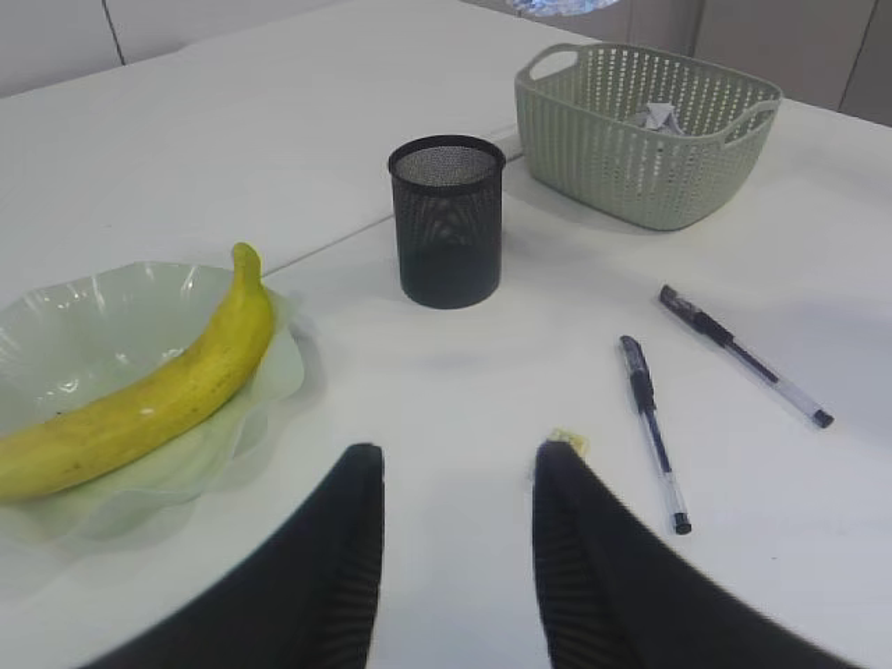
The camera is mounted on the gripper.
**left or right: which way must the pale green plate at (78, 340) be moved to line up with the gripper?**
right

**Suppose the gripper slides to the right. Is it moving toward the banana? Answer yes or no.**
no

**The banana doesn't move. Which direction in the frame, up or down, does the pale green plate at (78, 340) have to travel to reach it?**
down

